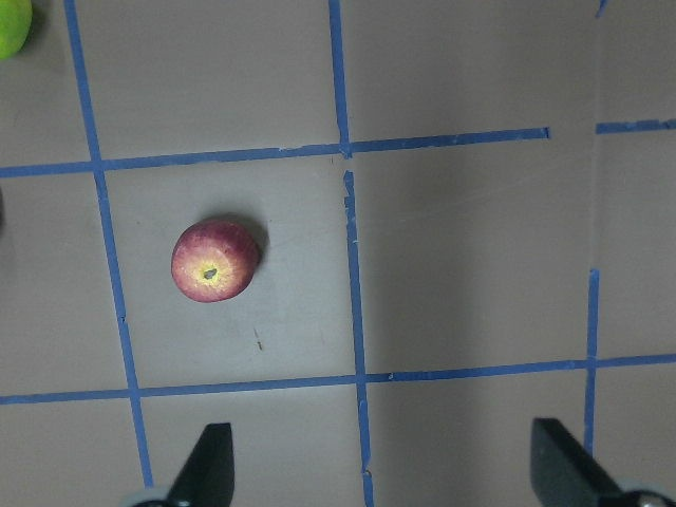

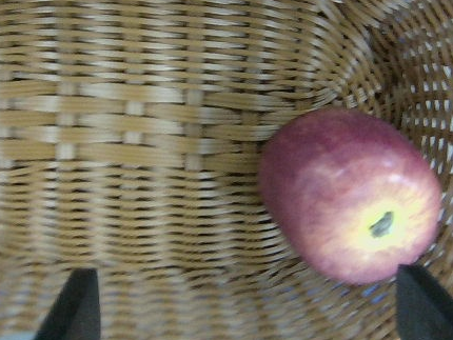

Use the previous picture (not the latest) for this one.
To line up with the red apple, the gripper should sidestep left.
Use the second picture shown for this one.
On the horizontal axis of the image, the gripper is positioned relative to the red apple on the left.
